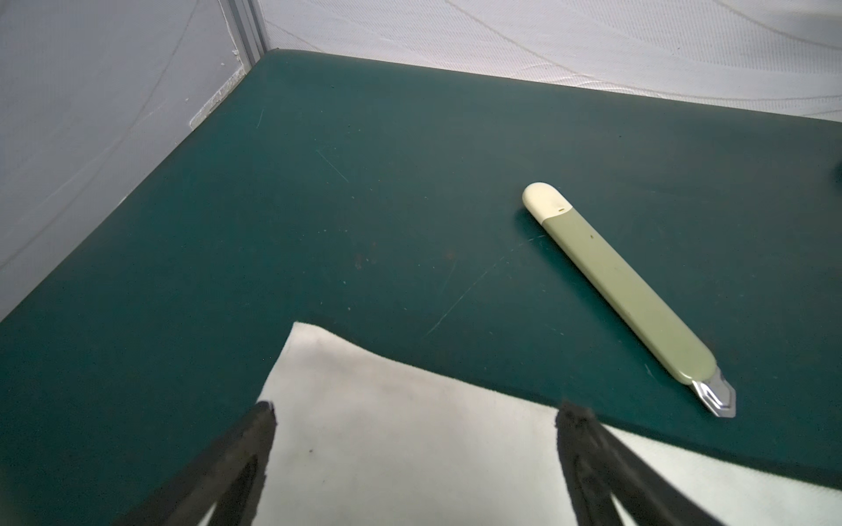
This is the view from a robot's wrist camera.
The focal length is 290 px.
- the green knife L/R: right
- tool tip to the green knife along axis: 8.8 centimetres
